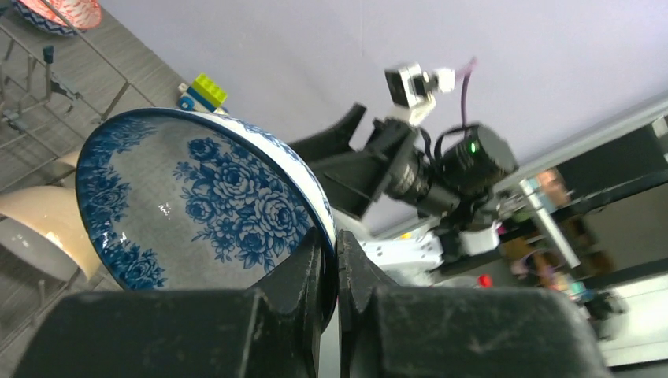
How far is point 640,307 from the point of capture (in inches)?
119.89

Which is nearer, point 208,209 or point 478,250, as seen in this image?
point 208,209

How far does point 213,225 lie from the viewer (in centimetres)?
17.2

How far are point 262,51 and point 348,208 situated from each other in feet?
1.612

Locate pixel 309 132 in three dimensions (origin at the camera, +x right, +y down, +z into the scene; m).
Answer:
(-0.055, -0.136, 0.793)

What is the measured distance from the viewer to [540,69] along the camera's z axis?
2.071 feet

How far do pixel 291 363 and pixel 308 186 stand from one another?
0.074 m

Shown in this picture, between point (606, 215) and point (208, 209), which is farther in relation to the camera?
point (606, 215)

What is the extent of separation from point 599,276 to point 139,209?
418.5 centimetres

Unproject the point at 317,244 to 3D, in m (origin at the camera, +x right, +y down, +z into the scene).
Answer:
(-0.005, 0.018, 0.113)

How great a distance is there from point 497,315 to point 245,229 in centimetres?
15.0

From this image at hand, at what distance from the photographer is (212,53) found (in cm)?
69.7

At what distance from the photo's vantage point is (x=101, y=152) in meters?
0.142

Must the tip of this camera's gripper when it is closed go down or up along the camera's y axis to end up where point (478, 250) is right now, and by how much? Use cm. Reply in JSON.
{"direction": "down", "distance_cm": 8.5}

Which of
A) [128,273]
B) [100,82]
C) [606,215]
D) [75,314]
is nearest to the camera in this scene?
[75,314]

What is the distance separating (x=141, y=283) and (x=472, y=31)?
0.650 meters

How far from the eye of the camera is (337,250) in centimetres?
11.1

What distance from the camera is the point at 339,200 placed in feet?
1.046

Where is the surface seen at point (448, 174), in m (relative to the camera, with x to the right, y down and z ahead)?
(0.123, -0.018, 0.365)

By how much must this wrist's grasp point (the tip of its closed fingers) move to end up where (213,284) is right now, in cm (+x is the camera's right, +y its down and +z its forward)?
(-6.0, 3.1, 2.6)

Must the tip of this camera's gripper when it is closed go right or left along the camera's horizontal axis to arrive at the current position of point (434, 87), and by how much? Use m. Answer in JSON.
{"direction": "right", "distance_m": 0.103}

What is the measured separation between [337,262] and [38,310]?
0.448 m

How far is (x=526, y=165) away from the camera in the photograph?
739 millimetres

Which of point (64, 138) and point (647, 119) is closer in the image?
point (64, 138)

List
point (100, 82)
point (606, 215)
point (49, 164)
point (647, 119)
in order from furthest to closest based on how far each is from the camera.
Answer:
point (606, 215), point (647, 119), point (100, 82), point (49, 164)

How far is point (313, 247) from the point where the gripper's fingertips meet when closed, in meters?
0.040

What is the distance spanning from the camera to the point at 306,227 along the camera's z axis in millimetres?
154
